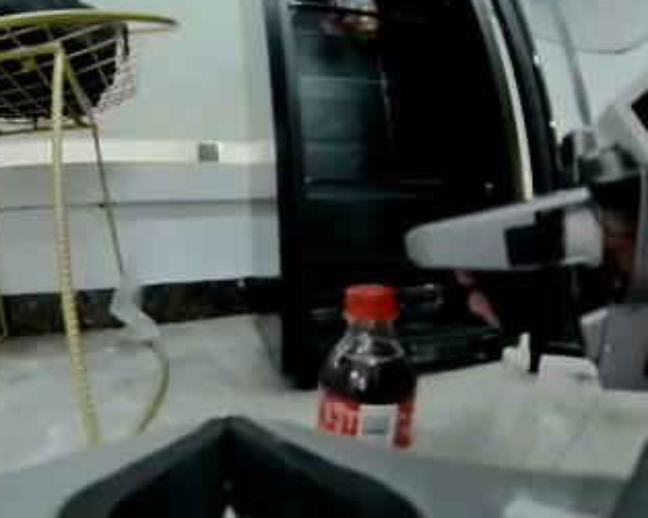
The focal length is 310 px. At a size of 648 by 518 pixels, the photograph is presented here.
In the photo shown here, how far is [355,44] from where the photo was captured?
0.682 m

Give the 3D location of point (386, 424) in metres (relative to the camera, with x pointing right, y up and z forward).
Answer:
(0.039, -0.091, 0.170)

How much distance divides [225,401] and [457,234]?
1.004 ft

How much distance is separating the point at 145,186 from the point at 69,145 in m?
0.318

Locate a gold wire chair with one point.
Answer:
(7, 75)

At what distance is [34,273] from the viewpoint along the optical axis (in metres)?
0.448

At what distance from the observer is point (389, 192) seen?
551mm

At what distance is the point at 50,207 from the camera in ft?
1.527

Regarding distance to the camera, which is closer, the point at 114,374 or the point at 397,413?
the point at 397,413

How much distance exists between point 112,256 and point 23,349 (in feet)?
0.868

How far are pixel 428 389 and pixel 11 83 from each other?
2.169 ft

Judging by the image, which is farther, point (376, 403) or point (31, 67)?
point (31, 67)

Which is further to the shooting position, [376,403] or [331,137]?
[331,137]

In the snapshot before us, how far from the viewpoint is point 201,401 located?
321 millimetres

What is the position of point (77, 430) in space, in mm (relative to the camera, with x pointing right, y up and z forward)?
(-231, -178, 218)

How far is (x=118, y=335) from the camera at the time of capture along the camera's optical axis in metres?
0.513

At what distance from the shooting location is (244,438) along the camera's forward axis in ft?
0.294

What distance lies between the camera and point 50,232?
467 mm
